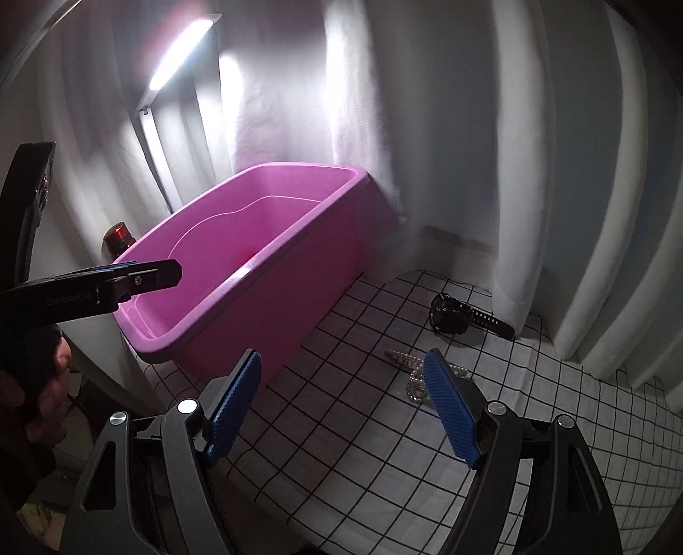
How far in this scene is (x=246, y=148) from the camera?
413 millimetres

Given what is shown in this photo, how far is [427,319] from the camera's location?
1.283 feet

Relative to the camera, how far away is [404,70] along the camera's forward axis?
22.5 cm

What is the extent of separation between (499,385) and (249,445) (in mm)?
338

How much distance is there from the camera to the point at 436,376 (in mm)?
102

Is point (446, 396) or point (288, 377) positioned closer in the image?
point (446, 396)

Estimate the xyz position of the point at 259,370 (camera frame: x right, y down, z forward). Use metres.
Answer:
(-0.037, 0.036, 0.111)

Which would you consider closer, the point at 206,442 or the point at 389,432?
the point at 206,442

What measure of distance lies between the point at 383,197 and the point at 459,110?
0.168 meters

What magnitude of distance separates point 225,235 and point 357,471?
0.431 m

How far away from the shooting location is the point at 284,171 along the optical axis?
43.1cm

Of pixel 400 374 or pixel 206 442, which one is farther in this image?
pixel 400 374

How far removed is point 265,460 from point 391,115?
44.6 cm

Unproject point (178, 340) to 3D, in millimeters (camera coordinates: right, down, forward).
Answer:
(-123, 37, 168)

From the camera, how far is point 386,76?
0.743ft

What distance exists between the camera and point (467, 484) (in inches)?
8.38

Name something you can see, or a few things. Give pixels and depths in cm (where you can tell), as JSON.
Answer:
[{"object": "pink tub", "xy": [273, 308], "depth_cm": 28.2}, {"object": "beaded chain", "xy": [418, 390]}, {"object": "black wristwatch", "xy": [455, 318], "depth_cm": 32.8}]

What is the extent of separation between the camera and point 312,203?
440 mm
